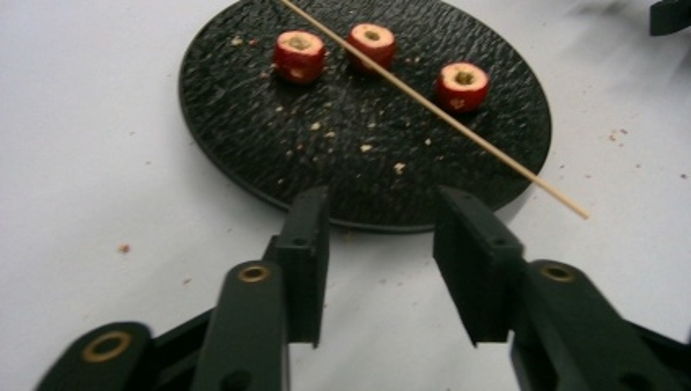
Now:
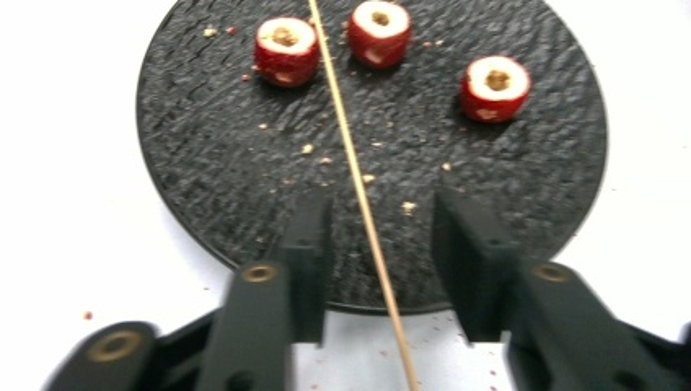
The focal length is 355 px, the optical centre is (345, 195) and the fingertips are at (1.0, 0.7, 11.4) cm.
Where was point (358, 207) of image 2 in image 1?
[358, 167]
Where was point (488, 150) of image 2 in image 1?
[460, 132]
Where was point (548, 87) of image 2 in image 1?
[503, 89]
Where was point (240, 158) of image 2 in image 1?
[262, 128]
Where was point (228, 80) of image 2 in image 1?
[250, 76]
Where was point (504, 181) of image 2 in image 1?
[474, 151]
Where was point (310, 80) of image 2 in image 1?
[316, 80]
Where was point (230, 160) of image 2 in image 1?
[254, 129]
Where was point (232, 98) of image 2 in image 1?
[254, 88]
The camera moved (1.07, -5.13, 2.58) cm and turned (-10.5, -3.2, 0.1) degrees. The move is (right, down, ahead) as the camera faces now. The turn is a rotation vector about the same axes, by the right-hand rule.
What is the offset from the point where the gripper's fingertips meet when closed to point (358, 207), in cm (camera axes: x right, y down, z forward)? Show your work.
Same point in image 1: (358, 167)
Lens distortion: small
With the camera's turn undone = (358, 167) rotated by (10.5, 3.2, -0.1) degrees = (379, 100)
Parallax in y = 100 - 207 = -107 px
Pixels from centre = 100 - 195 = -95 px
Depth = (focal length * move down - pixels from centre * move ahead) / parallax = (355 * (-5.13) - (-95) * 2.58) / (-107) = (-1821.15 - (-245.1)) / (-107) = -1576.05 / (-107) = 14.7 cm
Right of the camera = (x - centre x) * depth / focal length = (358 - 345) * 14.7 / 355 = 0.5 cm
Down from the camera = (y - centre y) * depth / focal length = (207 - 195) * 14.7 / 355 = 0.5 cm
From the fingertips = (right, down, depth) - fingertips = (0.5, 0.5, 14.7) - (1.0, 0.7, 11.4) = (-0.5, -0.2, 3.3) cm
Would the fingertips close on that exact spot? no
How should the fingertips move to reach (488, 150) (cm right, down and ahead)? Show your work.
Same point in image 1: (460, 132)
Lens distortion: small
With the camera's turn undone = (460, 132) rotated by (10.5, 3.2, -0.1) degrees = (489, 59)
Parallax in y = 59 - 150 = -91 px
Pixels from centre = 59 - 195 = -136 px
Depth = (focal length * move down - pixels from centre * move ahead) / parallax = (355 * (-5.13) - (-136) * 2.58) / (-91) = (-1821.15 - (-350.88)) / (-91) = -1470.27 / (-91) = 16.2 cm
Right of the camera = (x - centre x) * depth / focal length = (488 - 345) * 16.2 / 355 = 6.5 cm
Down from the camera = (y - centre y) * depth / focal length = (150 - 195) * 16.2 / 355 = -2.1 cm
From the fingertips = (right, down, depth) - fingertips = (6.5, -2.1, 16.2) - (1.0, 0.7, 11.4) = (5.5, -2.8, 4.8) cm
Would the fingertips close on that exact spot? no
